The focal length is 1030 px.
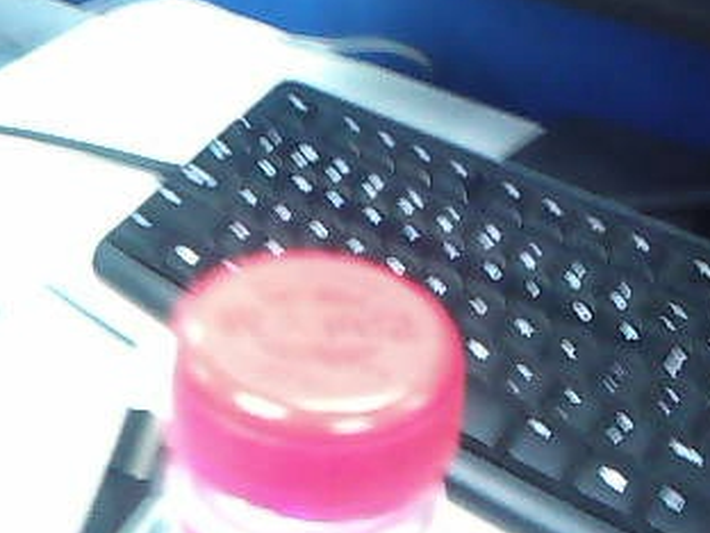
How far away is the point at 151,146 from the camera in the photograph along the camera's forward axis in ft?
1.73

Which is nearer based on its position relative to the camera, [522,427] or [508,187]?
[522,427]

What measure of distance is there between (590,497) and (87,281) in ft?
0.74

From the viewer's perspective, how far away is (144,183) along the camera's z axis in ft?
1.65

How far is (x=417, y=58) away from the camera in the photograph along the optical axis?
1.970 feet

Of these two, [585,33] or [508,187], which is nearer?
[508,187]

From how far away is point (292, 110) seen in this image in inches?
19.64

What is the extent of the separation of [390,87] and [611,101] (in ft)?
0.39

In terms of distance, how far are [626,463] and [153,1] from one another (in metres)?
0.43

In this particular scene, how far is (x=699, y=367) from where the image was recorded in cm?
39.4

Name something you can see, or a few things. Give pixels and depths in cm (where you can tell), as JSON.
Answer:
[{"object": "keyboard", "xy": [592, 376], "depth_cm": 39.0}, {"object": "cap", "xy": [317, 381]}]

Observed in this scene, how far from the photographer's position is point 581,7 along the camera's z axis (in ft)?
1.26

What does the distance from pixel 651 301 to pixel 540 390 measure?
0.06m

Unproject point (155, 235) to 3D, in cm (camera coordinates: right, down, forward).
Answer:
(-8.6, -1.3, 44.3)

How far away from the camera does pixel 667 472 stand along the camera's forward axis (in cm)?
36.5

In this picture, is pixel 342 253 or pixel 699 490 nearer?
pixel 699 490

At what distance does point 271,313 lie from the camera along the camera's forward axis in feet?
0.37

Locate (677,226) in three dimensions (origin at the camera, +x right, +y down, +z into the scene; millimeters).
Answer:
(136, -18, 453)
